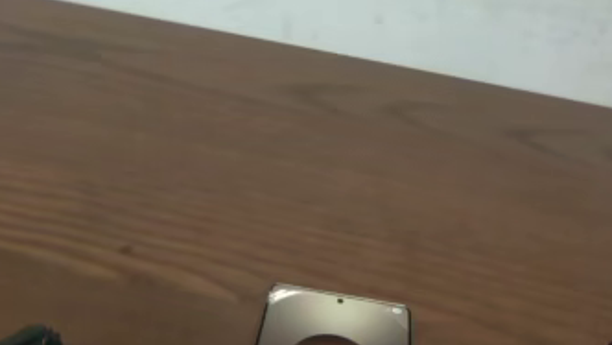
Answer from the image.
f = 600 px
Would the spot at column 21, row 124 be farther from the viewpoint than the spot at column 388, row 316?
Yes

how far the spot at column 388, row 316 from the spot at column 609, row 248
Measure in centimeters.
19.5

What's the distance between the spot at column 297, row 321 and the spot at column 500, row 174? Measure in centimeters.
23.9

